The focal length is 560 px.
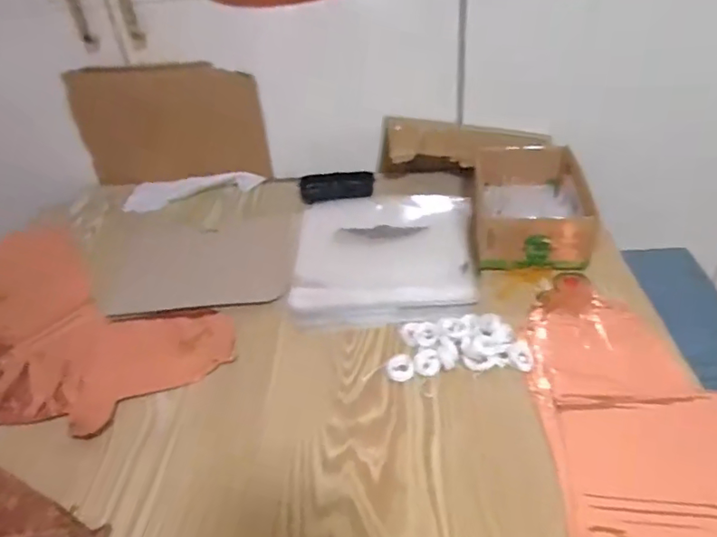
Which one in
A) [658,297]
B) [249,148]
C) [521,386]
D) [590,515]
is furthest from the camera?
[249,148]

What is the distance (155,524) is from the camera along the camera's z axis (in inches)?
17.54

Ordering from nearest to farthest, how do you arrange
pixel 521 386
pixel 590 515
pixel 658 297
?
pixel 590 515, pixel 521 386, pixel 658 297

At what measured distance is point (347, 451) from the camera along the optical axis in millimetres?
483

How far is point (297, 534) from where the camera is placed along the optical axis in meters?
0.43

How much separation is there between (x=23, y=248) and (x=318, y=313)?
48.1cm

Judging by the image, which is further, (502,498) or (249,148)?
(249,148)

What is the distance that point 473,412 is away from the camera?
1.648 feet

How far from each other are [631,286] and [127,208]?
685mm

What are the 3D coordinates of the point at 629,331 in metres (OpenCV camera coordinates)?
(0.271, 0.063, 0.555)

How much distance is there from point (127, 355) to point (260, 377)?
152 mm

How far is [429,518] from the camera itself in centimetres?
42.8

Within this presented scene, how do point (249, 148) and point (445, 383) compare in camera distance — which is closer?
point (445, 383)

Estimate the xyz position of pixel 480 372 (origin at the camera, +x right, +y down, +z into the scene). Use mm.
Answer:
(118, 102, 540)

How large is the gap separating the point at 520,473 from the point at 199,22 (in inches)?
27.13

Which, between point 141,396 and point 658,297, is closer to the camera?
point 141,396

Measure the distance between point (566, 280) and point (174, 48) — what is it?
609mm

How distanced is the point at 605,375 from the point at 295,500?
0.984ft

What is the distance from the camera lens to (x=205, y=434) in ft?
1.68

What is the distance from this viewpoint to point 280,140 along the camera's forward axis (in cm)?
87.1

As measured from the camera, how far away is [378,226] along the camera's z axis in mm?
741

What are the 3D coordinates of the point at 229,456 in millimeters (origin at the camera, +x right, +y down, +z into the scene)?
(-114, 166, 491)

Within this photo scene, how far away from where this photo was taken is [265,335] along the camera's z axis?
603mm
